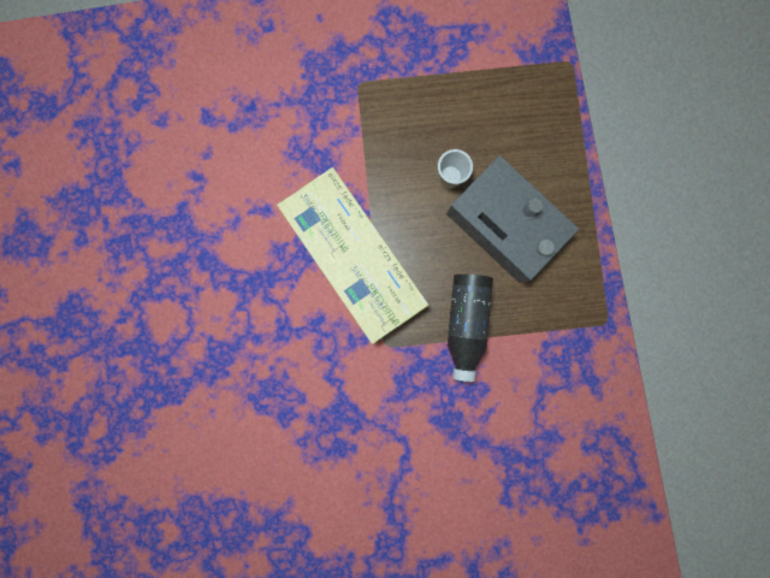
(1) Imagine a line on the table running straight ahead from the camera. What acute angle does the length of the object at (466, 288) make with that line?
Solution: About 7°
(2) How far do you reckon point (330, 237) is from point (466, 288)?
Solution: About 194 mm
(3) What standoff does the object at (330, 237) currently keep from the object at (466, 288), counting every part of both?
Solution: About 32 mm
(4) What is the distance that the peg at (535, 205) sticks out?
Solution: About 25 mm
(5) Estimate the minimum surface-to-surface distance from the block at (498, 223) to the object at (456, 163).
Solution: About 9 mm
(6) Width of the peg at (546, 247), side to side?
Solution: About 20 mm
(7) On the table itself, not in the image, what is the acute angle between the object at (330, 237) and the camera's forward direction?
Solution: About 34°
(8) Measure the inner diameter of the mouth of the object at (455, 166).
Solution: About 41 mm
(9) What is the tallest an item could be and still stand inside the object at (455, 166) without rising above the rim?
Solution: About 39 mm
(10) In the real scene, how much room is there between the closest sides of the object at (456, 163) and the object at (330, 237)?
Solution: About 113 mm
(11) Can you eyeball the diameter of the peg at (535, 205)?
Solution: About 18 mm
